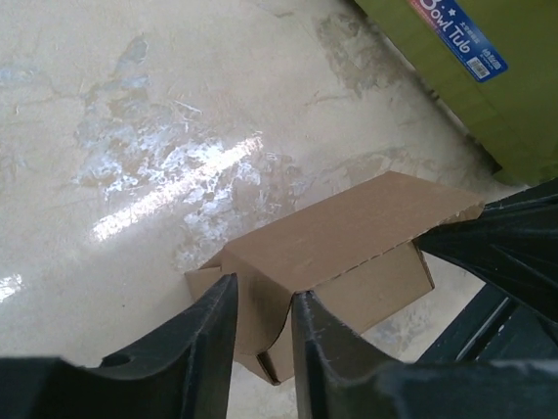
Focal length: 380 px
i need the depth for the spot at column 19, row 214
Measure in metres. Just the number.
0.233
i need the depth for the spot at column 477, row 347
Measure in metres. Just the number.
0.349
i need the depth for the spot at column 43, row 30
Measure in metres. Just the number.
0.256
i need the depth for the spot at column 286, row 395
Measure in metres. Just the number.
0.275
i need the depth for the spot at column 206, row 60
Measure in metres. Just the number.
0.295
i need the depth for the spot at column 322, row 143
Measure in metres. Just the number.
0.322
